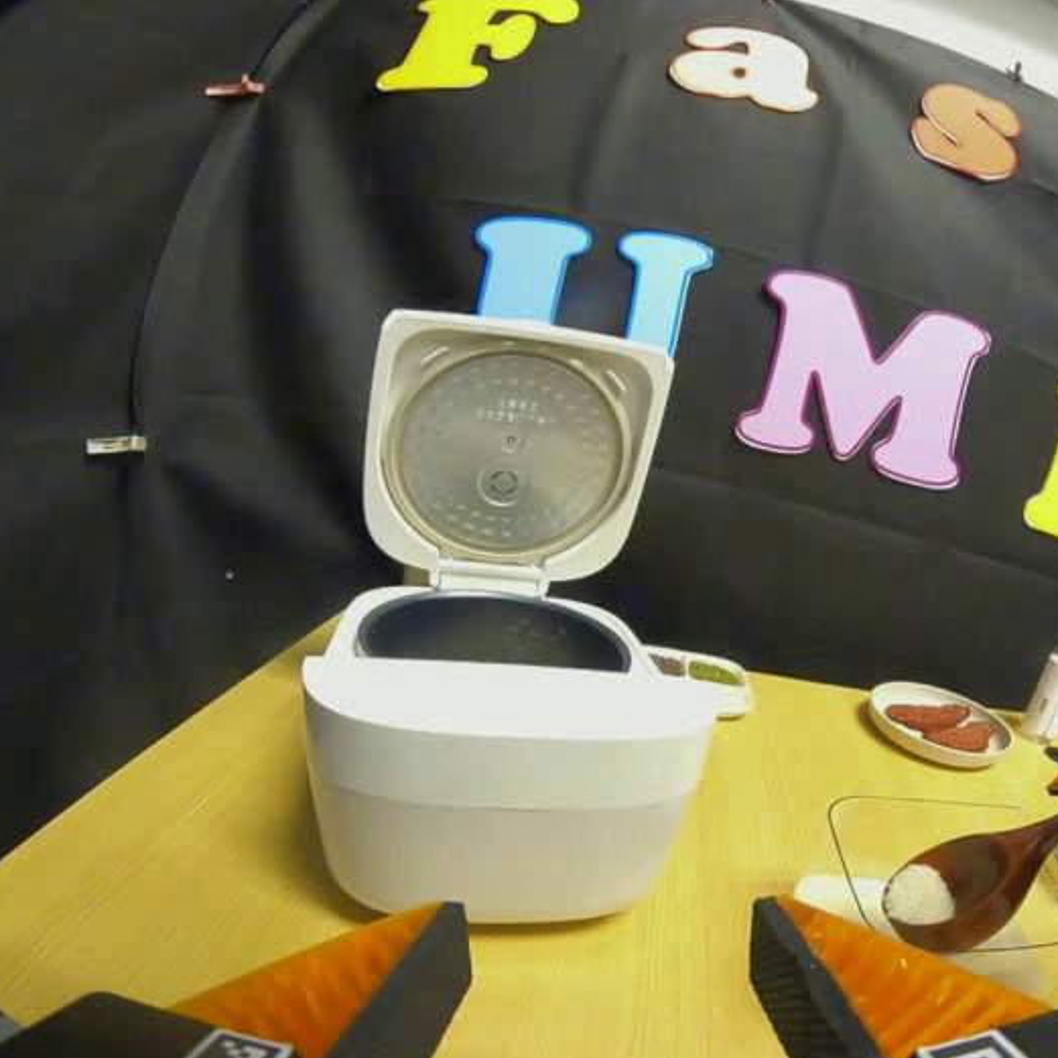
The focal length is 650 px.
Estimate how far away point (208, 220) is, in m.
0.66
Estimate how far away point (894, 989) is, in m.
0.09
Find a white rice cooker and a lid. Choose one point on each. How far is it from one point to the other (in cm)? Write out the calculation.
White rice cooker: pixel (504, 730), depth ≈ 30.0 cm
Lid: pixel (512, 411), depth ≈ 49.3 cm
Gap in the image plane ≈ 24.8 cm
Depth gap = 49.3 − 30.0 = 19.3 cm
Distance = √(gap in the image plane² + depth gap²) = √(24.8² + 19.3²) = 31.4 cm
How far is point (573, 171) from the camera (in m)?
0.69
